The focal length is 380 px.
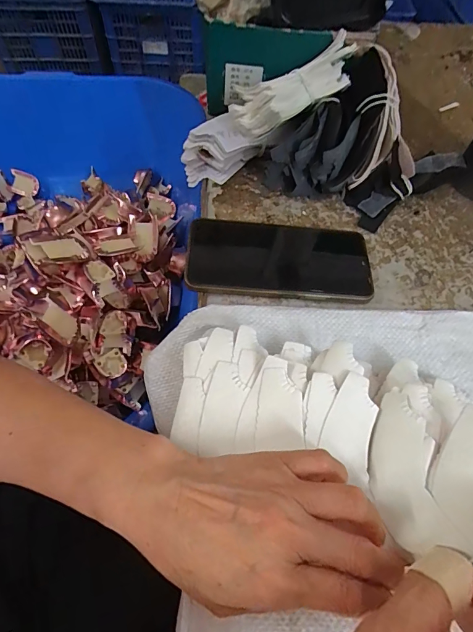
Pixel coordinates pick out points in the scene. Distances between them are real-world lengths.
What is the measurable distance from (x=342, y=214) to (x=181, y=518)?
31.7 cm

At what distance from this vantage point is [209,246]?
378 mm

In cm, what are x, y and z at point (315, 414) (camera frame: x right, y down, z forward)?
(5.1, 6.4, 24.7)

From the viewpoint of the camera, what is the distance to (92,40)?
1555 mm

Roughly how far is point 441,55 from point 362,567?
0.686m

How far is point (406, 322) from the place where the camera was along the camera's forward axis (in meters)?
0.321

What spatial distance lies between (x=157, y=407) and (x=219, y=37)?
1.229 ft

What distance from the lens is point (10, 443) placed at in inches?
8.23

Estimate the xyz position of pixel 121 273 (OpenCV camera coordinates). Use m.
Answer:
(-0.133, -0.050, 0.444)

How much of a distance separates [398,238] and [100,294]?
1.037 ft

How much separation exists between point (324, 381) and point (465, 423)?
0.279 feet

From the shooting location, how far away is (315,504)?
0.191m

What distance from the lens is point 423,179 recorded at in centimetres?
39.8

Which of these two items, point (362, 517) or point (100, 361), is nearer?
point (362, 517)

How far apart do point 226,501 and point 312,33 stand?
1.432ft

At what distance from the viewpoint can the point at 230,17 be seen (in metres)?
0.387

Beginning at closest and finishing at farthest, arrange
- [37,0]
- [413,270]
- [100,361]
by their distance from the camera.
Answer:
[413,270] < [100,361] < [37,0]

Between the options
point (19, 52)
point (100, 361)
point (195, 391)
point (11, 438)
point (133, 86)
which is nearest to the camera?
point (11, 438)

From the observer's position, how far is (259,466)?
211 mm

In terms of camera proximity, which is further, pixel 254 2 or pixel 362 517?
pixel 254 2

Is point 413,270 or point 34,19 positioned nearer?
point 413,270

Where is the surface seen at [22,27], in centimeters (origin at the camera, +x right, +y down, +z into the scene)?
(-79.5, -107.1, 141.6)

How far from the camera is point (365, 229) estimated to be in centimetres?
38.1
